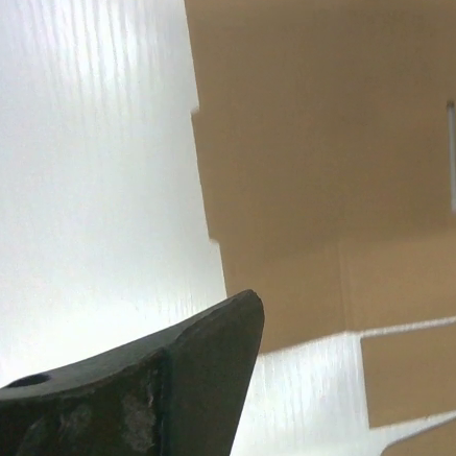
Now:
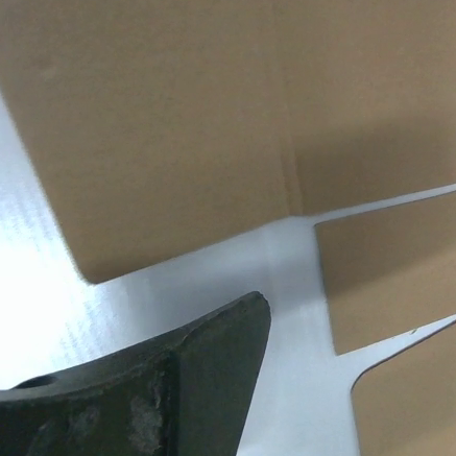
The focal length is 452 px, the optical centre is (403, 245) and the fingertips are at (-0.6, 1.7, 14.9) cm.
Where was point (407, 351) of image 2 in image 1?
[422, 433]
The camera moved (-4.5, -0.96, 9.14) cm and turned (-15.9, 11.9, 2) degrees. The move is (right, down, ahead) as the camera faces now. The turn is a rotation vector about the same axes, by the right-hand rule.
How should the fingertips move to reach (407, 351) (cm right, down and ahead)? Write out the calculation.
Match in image 1: (422, 433)
Lens distortion: small
Without the rotation = (422, 433) rotated by (15.9, -11.9, -2) degrees = (333, 300)
Disparity in x = 333 - 407 = -74 px
Pixels from centre = 333 - 403 = -70 px
Depth = (focal length * move right - pixels from centre * move ahead) / disparity = (452 * (-4.5) - (-70) * 9.14) / (-74) = (-2034 - (-639.8)) / (-74) = -1394.2 / (-74) = 18.8 cm
Right of the camera = (x - centre x) * depth / focal length = (407 - 403) * 18.8 / 452 = 0.2 cm
Down from the camera = (y - centre y) * depth / focal length = (351 - 245) * 18.8 / 452 = 4.4 cm
Offset = (right, down, depth) - fingertips = (0.2, 4.4, 18.8) - (-0.6, 1.7, 14.9) = (0.8, 2.7, 3.9) cm
Between the fingers? no
